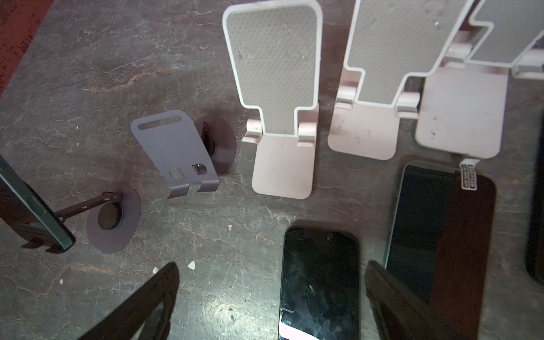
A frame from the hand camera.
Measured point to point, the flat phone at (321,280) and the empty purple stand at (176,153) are 0.18m apart.
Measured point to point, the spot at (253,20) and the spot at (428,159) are 0.20m apart.
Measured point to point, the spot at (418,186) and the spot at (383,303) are 0.14m apart.
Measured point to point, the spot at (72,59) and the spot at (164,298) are 0.48m apart.
